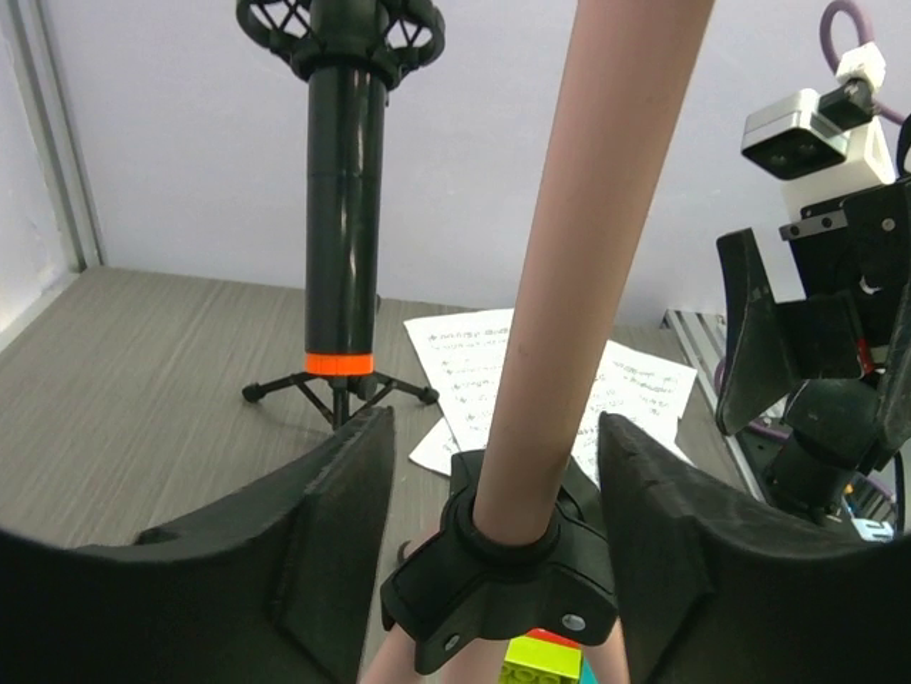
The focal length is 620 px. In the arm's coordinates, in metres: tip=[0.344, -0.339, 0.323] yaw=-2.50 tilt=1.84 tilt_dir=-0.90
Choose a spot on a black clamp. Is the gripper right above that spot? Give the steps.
Black clamp: pixel (471, 590)
Going straight down, the gripper lands at: (485, 480)
Offset right in the image ~ -0.002 m
Offset up in the image ~ -0.028 m
Image right, in the arm's axes = (cos(yaw), sin(yaw)) = (cos(-2.50), sin(-2.50)) = (-0.801, -0.598)
Image up, in the arm's axes = (-sin(yaw), cos(yaw)) = (0.598, -0.801)
Move = offset right * image right + offset up * image up = -0.002 * (-0.801, -0.598) + (-0.028) * (0.598, -0.801) = (-0.015, 0.024) m
Goal = tip + move = (0.344, -0.339) + (-0.015, 0.024) = (0.329, -0.315) m
Length of the move = sqrt((-0.015)**2 + 0.024**2) = 0.028 m
Lined up (within 0.02 m)? 0.028 >= 0.02, so no
